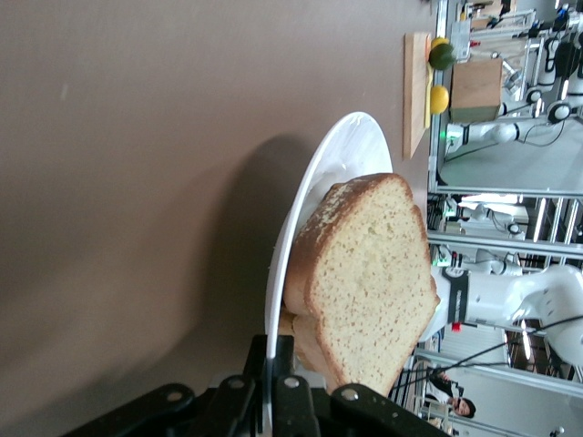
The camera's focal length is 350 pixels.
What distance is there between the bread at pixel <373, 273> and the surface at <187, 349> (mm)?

Around 111 mm, point to point.

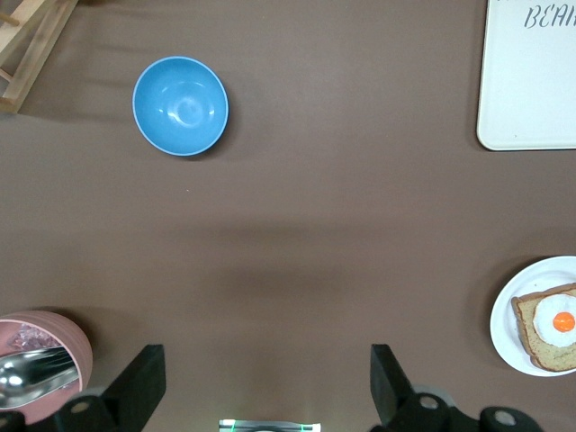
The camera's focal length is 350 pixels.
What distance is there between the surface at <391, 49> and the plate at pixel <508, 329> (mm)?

Around 512 mm, point to point.

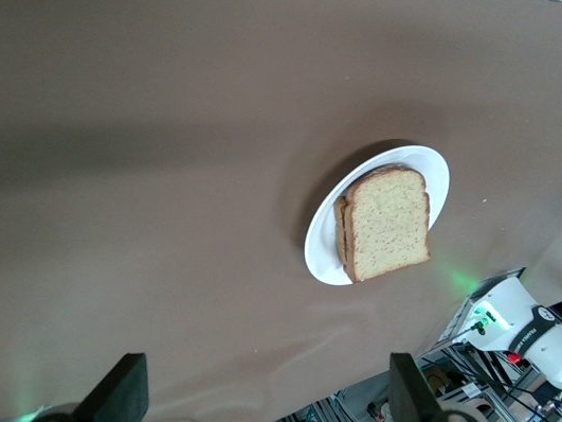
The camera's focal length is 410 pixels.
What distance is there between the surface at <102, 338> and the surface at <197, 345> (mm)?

Around 135 mm, point to point.

